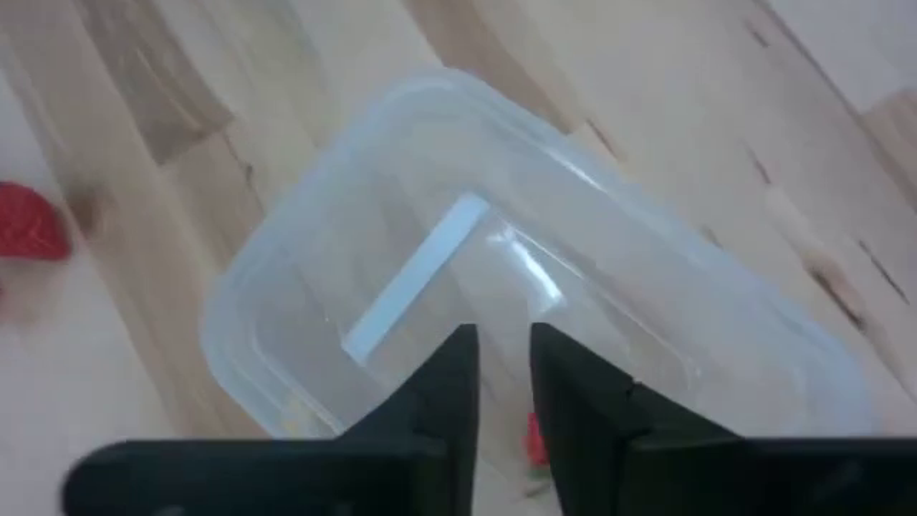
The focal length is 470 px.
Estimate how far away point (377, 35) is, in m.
0.21
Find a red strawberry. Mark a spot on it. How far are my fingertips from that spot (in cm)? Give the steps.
Where the fingertips would meet: at (505, 340), depth ~ 10.9 cm
Red strawberry: at (33, 235), depth ~ 19.1 cm
Forward = object depth - fingertip depth = 19.1 - 10.9 = 8.2 cm
Right of the fingertips ~ -18.7 cm
Down from the fingertips ~ -2.9 cm
Straight-line distance = sqrt(forward**2 + right**2 + down**2) = sqrt(8.2**2 + (-18.7)**2 + (-2.9)**2) = 20.6 cm
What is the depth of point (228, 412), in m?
0.19
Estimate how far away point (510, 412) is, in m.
0.18
